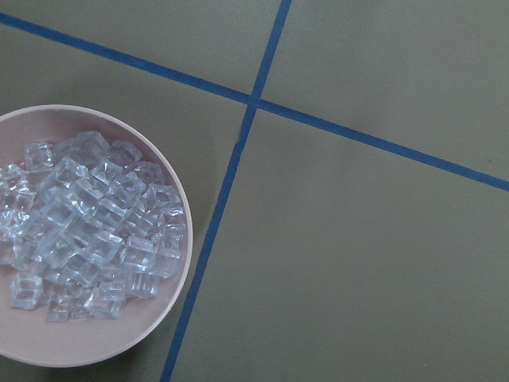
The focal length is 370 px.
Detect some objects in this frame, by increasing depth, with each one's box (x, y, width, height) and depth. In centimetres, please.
1. pink bowl: [0, 105, 192, 262]; 30.7 cm
2. clear plastic cube: [64, 216, 39, 32]; 32.0 cm
3. clear plastic cube: [40, 236, 40, 32]; 32.0 cm
4. clear plastic cube: [92, 197, 34, 32]; 32.1 cm
5. clear plastic cube: [46, 157, 43, 31]; 32.2 cm
6. clear plastic cube: [82, 231, 40, 35]; 32.2 cm
7. clear plastic cube: [62, 254, 38, 33]; 32.4 cm
8. clear plastic cube: [12, 240, 34, 35]; 32.4 cm
9. clear plastic cube: [107, 172, 39, 37]; 32.4 cm
10. clear plastic cube: [0, 164, 28, 27]; 32.4 cm
11. clear plastic cube: [0, 236, 22, 29]; 32.5 cm
12. clear plastic cube: [24, 142, 29, 29]; 32.5 cm
13. clear plastic cube: [122, 236, 34, 36]; 32.5 cm
14. clear plastic cube: [10, 272, 32, 38]; 32.7 cm
15. clear plastic cube: [142, 185, 39, 28]; 32.7 cm
16. clear plastic cube: [52, 138, 24, 25]; 32.8 cm
17. clear plastic cube: [133, 161, 32, 25]; 33.0 cm
18. clear plastic cube: [126, 272, 35, 26]; 33.0 cm
19. clear plastic cube: [45, 294, 27, 28]; 33.1 cm
20. clear plastic cube: [84, 288, 40, 31]; 33.2 cm

